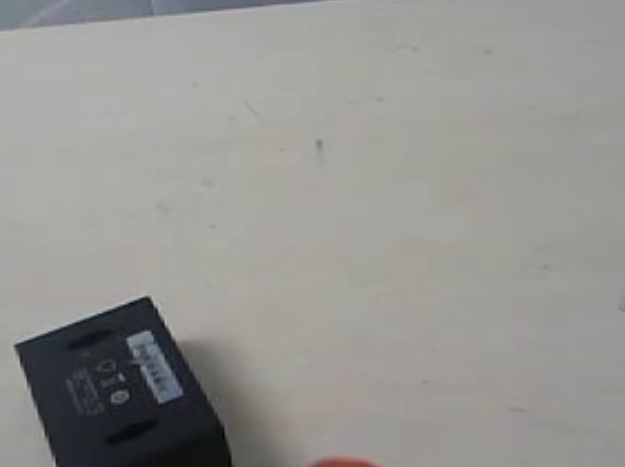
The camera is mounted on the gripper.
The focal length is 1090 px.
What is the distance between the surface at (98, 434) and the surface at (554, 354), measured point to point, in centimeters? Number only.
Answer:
16.3
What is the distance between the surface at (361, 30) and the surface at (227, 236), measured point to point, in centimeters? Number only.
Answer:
21.3
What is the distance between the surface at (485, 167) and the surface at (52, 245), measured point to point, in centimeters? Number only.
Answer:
20.1
